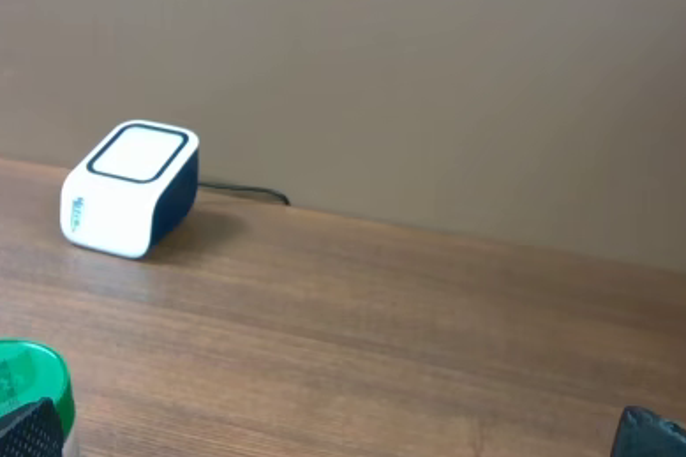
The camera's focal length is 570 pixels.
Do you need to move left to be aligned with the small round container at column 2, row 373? Yes
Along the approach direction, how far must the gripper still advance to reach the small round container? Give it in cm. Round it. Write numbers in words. Twelve centimetres
